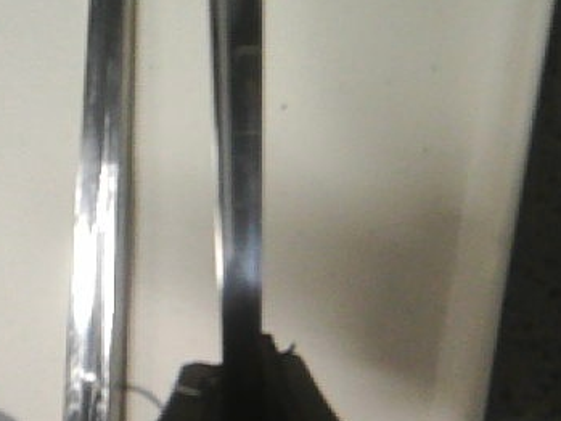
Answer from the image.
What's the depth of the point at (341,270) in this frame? ~6.4 in
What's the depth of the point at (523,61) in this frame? ~5.8 in
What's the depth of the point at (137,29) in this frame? ~6.5 in
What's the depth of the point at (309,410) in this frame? ~3.8 in
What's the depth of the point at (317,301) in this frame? ~6.5 in
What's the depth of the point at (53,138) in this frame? ~6.8 in
